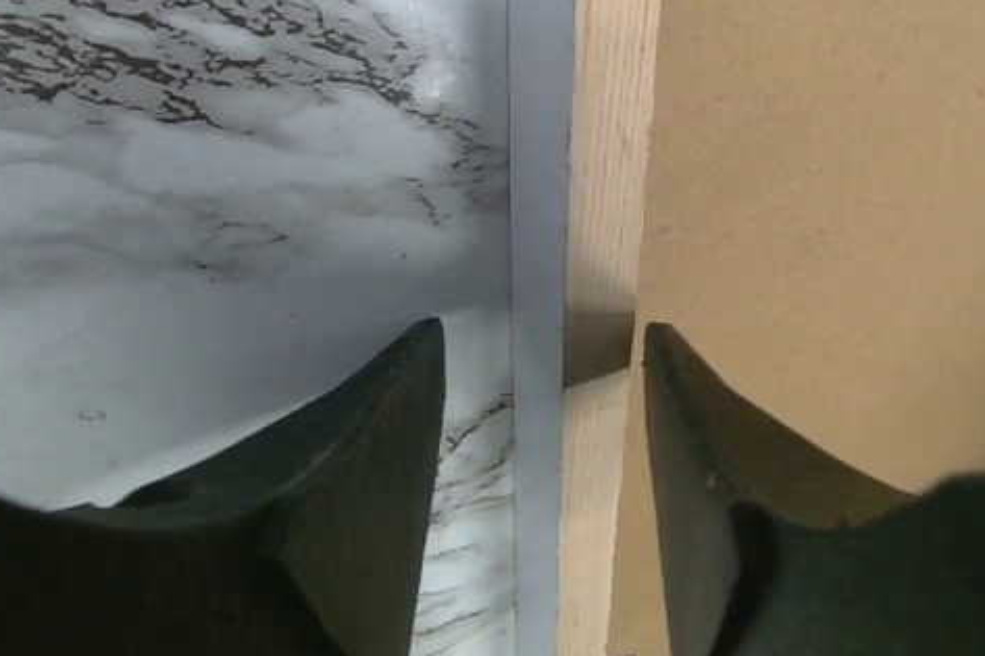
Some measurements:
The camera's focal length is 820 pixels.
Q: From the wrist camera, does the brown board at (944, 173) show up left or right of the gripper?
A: right
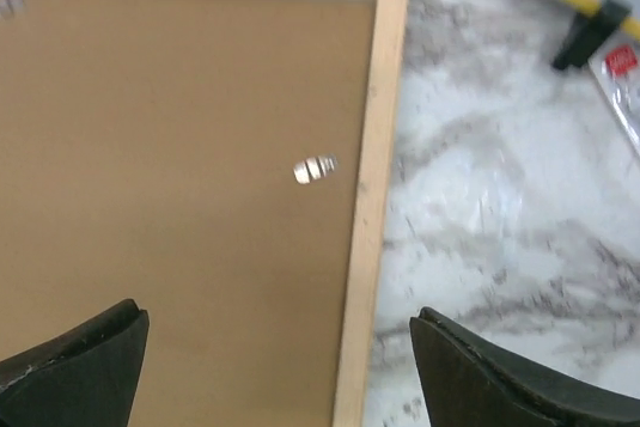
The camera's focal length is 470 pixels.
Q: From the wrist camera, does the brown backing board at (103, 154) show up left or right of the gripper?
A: left
